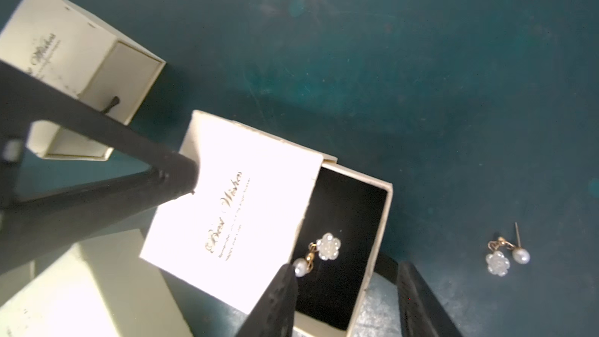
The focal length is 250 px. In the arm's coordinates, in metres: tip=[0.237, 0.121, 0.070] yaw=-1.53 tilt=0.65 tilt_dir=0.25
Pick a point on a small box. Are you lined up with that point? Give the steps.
Small box: pixel (96, 314)
Going straight down, the gripper lands at: (352, 244)
Error right in the image: about -0.133 m
Error up in the image: about -0.031 m
Image right, in the arm's axes = (cos(yaw), sin(yaw)) = (cos(-1.53), sin(-1.53)) = (0.041, -0.999)
Image up, in the arm's axes = (-sin(yaw), cos(yaw)) = (0.999, 0.041)
Move = error right * image right + error up * image up = -0.133 * (0.041, -0.999) + (-0.031) * (0.999, 0.041) = (-0.036, 0.132) m
New position = tip + move = (0.237, 0.121) + (-0.036, 0.132) = (0.201, 0.253) m
Length of the move = sqrt((-0.036)^2 + 0.132^2) = 0.137 m
Lined up (within 0.02 m)? 0.137 >= 0.02, so no
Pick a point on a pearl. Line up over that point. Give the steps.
Pearl: pixel (521, 257)
Going straight down, the gripper lands at: (352, 244)
Error right in the image: about 0.093 m
Error up in the image: about -0.002 m
Image right, in the arm's axes = (cos(yaw), sin(yaw)) = (cos(-1.53), sin(-1.53)) = (0.041, -0.999)
Image up, in the arm's axes = (-sin(yaw), cos(yaw)) = (0.999, 0.041)
Move = error right * image right + error up * image up = 0.093 * (0.041, -0.999) + (-0.002) * (0.999, 0.041) = (0.002, -0.093) m
New position = tip + move = (0.237, 0.121) + (0.002, -0.093) = (0.239, 0.028) m
Length of the move = sqrt(0.002^2 + (-0.093)^2) = 0.093 m
Lined up already (within 0.02 m)? 0.093 >= 0.02, so no
